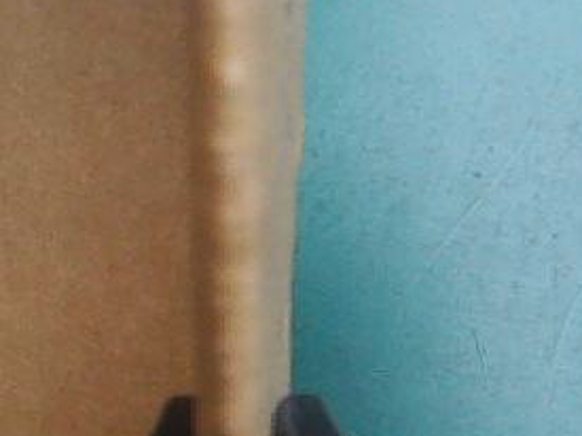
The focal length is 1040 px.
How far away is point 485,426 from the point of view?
0.33 m

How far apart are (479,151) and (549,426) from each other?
9.0cm

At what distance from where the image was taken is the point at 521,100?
13.86 inches

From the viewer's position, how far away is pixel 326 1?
0.37 meters

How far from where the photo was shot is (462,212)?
0.35 meters

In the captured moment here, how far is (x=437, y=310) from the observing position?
341 millimetres

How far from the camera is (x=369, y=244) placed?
0.35 metres

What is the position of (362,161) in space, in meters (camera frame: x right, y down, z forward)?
(0.024, -0.019, 0.355)

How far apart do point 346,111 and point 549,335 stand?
99 mm

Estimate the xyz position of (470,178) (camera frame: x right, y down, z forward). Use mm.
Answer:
(59, -13, 349)

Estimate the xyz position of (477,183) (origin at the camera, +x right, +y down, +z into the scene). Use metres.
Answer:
(0.061, -0.012, 0.348)

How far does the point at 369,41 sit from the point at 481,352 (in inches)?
4.43

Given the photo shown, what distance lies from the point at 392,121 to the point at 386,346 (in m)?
0.08

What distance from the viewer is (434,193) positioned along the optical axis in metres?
0.35

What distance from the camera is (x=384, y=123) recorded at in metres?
0.36

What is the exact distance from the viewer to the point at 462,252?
0.34 metres
